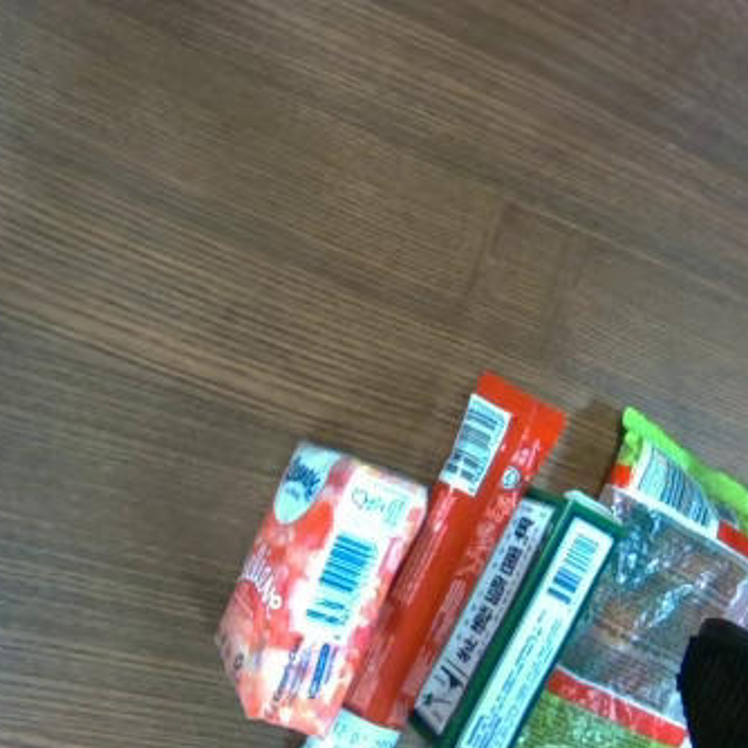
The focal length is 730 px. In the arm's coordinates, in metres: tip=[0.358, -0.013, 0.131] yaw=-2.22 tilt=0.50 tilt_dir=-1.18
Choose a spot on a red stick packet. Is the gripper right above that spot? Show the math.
Red stick packet: at (511, 426)
Where the gripper would land: (204, 495)
Error right in the picture ≈ 0.104 m
Error up in the picture ≈ 0.021 m
Picture right, in the arm's axes = (cos(yaw), sin(yaw)) = (cos(-2.22), sin(-2.22)) = (-0.605, -0.797)
Picture up, in the arm's axes = (-sin(yaw), cos(yaw)) = (0.797, -0.605)
Move = error right × picture right + error up × picture up = 0.104 × (-0.605, -0.797) + 0.021 × (0.797, -0.605) = (-0.046, -0.096) m
New position = tip + move = (0.358, -0.013) + (-0.046, -0.096) = (0.312, -0.109) m
Length of the move = √((-0.046)² + (-0.096)²) = 0.106 m
Lined up (within 0.02 m)? 0.106 ≥ 0.02, so no
